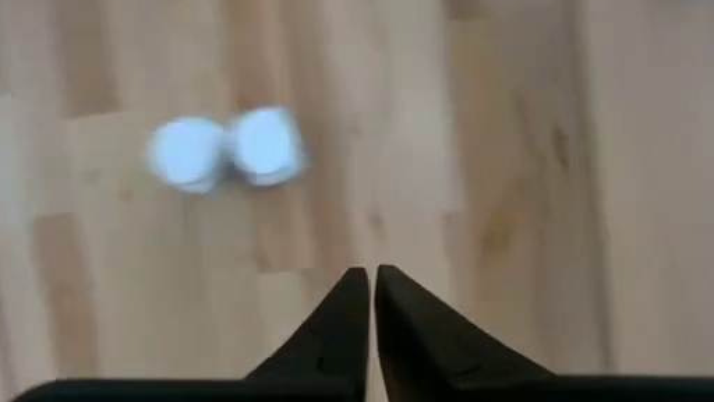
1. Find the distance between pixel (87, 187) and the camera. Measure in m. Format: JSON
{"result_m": 0.346}
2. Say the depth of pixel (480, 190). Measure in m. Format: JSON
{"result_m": 0.368}
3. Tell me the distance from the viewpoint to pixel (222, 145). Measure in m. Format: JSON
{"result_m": 0.290}
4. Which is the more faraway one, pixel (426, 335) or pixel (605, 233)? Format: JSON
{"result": "pixel (605, 233)"}
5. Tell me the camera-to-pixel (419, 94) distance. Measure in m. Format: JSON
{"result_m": 0.363}
